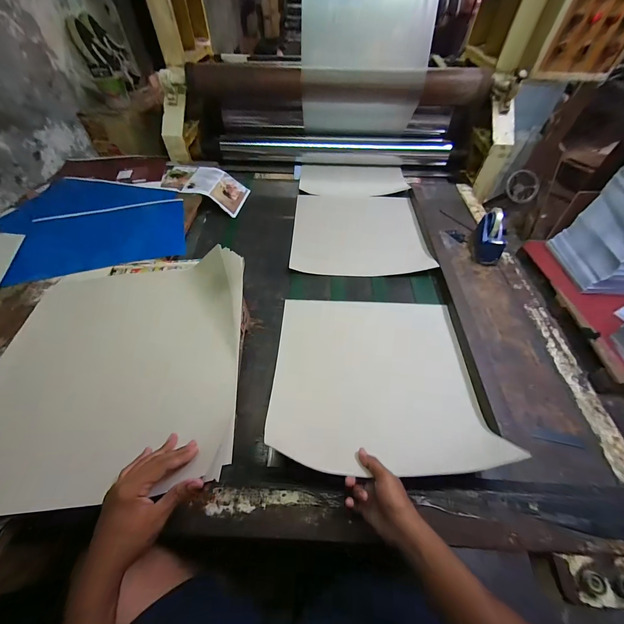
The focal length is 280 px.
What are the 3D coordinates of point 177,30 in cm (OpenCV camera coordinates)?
(-48.8, -102.2, 102.2)

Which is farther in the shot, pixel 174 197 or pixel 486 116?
pixel 486 116

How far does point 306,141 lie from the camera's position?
1262 mm

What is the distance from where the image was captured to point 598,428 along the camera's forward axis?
22.95 inches

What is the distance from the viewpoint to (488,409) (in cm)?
57.6

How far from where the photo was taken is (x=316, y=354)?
798mm

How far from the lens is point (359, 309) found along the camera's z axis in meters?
0.79

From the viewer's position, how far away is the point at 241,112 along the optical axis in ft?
3.90

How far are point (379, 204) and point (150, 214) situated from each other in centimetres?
85.1

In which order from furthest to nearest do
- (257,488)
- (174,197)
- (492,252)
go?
(174,197) → (492,252) → (257,488)

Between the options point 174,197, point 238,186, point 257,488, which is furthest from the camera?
point 238,186

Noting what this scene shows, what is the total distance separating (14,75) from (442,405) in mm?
1649

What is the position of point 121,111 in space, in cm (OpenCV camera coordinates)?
(-81.7, -86.0, 120.9)

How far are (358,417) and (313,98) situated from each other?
1181 millimetres

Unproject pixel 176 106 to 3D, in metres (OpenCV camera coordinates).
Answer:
(-0.513, -0.774, 1.063)

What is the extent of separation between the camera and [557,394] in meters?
0.63

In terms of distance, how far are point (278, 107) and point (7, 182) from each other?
98.8 cm

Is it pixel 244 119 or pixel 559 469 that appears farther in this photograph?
pixel 244 119

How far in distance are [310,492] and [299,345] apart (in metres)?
0.38

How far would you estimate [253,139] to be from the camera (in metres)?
1.27

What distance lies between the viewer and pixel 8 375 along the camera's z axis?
0.53m

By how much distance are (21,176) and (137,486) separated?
1.22 meters

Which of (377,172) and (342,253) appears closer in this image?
(342,253)
